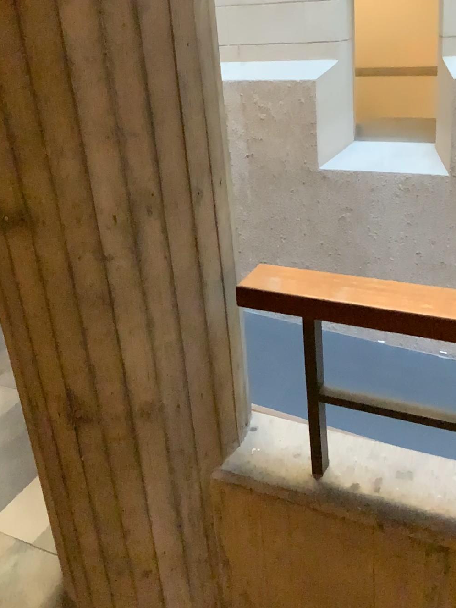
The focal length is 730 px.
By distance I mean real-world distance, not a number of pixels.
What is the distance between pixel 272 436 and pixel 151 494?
31 cm

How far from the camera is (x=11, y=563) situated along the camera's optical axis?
81.0 inches

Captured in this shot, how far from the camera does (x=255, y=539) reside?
1669mm

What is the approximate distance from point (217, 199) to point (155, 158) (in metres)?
0.20

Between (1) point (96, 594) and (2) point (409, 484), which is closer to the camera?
(2) point (409, 484)

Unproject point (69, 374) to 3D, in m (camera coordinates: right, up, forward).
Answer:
(-0.31, -0.14, 1.45)

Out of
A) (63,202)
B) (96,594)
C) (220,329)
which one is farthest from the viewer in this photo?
(96,594)

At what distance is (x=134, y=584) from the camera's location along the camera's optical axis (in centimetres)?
171

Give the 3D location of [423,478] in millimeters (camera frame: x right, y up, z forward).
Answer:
(403, -357, 1546)

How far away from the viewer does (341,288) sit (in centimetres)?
137

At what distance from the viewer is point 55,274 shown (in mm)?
1344

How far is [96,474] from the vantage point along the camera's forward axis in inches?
61.7

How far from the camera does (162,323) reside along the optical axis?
1.42 metres

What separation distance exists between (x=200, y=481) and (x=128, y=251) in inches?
23.3

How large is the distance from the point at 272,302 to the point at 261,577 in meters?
0.70

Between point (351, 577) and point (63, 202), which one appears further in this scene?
point (351, 577)

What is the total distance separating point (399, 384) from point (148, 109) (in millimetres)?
712

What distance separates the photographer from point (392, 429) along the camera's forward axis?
1.64 metres

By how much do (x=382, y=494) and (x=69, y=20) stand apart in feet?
3.56

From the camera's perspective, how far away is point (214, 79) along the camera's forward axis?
1.37 metres

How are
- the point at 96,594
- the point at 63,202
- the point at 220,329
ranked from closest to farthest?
the point at 63,202, the point at 220,329, the point at 96,594

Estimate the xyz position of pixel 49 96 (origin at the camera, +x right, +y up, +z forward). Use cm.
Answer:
(-30, 34, 118)
